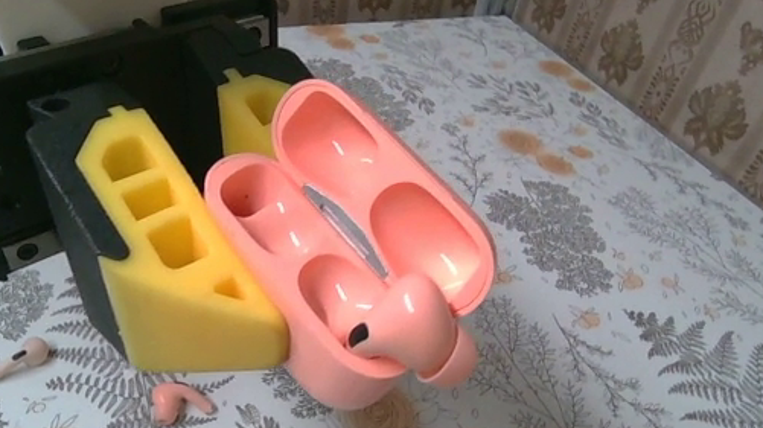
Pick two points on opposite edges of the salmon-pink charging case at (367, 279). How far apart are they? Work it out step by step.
Physical span: about 6.8 cm
Edge pixels: (242, 154), (467, 379)
Apparent span = sqrt((467 - 242)^2 + (379 - 154)^2) = 318 px
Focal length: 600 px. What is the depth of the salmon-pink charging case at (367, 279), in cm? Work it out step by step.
Distance = focal length * physical span / apparent span = 600 * 6.8 / 318 = 12.8 cm
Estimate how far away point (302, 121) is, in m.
0.13
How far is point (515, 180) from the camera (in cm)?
49.9
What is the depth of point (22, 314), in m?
0.35
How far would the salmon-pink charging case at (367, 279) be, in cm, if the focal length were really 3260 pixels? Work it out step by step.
Distance = focal length * physical span / apparent span = 3260 * 6.8 / 318 = 69.7 cm
